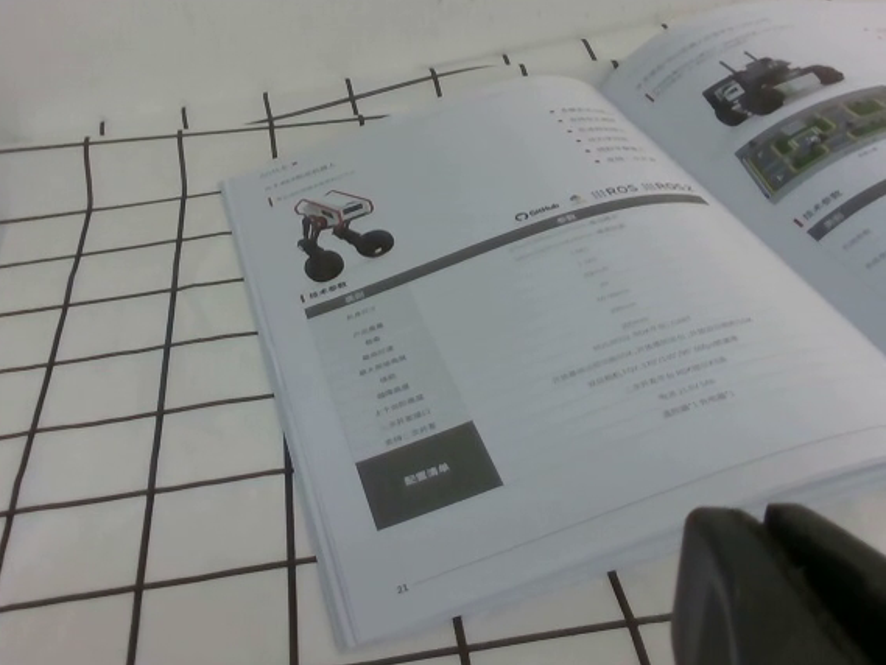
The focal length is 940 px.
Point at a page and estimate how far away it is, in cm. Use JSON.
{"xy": [537, 352], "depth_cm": 35.7}
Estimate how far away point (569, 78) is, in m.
0.532
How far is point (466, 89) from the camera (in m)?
0.536
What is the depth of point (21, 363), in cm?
39.3
